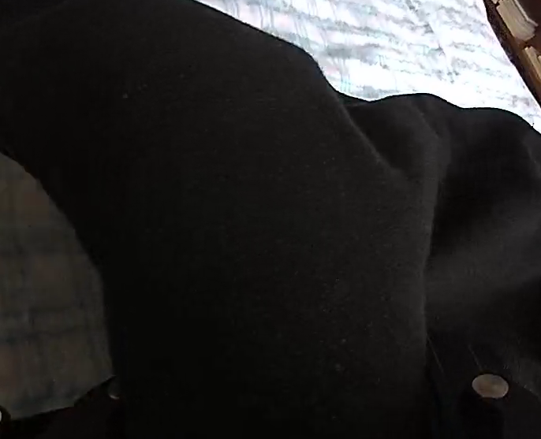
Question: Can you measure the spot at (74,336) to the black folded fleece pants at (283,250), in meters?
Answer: 0.135

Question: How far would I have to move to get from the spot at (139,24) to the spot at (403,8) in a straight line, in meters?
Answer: 0.503

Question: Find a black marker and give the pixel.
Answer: No black marker visible.

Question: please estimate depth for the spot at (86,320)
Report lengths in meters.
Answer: 0.189

